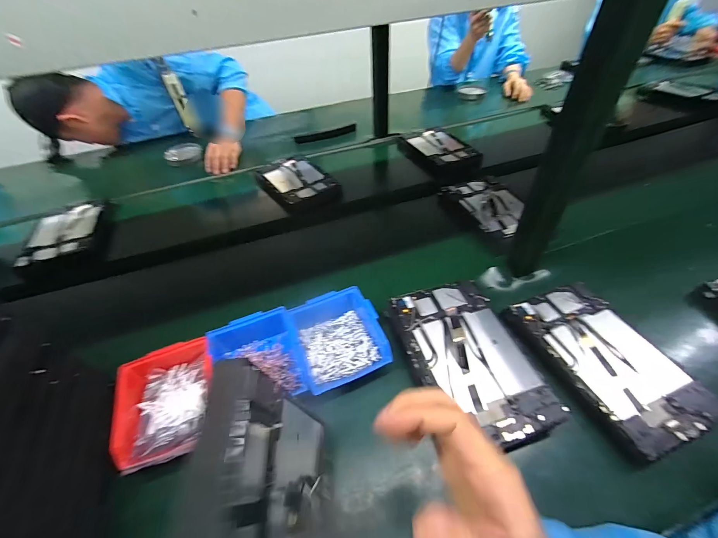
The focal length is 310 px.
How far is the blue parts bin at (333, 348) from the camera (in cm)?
47.9
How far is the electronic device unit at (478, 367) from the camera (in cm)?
45.1
